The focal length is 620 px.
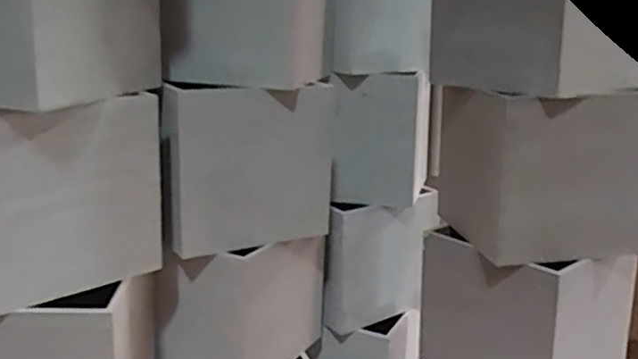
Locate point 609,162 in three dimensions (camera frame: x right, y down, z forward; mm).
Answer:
(184, -10, 391)

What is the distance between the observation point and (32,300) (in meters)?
0.338

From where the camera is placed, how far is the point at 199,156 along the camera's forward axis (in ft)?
1.267

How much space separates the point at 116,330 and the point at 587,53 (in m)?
0.311

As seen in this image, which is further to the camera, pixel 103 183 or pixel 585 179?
pixel 585 179

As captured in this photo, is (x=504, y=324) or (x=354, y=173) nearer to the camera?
(x=504, y=324)

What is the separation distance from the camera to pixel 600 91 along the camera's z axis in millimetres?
372

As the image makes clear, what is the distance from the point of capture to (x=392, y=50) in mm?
493

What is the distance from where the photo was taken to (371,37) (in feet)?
1.591

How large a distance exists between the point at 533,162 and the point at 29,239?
11.42 inches

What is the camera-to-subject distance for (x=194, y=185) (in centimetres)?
39.2

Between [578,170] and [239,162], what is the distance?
0.703ft

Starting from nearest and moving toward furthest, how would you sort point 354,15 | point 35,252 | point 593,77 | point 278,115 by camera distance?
point 35,252 → point 593,77 → point 278,115 → point 354,15

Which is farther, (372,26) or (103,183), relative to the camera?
(372,26)

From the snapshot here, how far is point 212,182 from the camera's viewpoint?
1.304 feet

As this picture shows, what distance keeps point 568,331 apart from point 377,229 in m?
0.175

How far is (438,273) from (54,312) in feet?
0.859

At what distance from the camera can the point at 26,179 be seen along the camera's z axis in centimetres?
31.7

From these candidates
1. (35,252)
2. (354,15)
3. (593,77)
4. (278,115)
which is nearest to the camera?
(35,252)

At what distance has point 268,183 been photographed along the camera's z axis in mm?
418

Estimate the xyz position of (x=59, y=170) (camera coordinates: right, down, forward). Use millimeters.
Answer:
(-136, -5, 328)

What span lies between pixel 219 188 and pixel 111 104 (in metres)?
0.091

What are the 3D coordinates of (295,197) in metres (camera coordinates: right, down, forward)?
(-0.016, 0.013, 0.433)
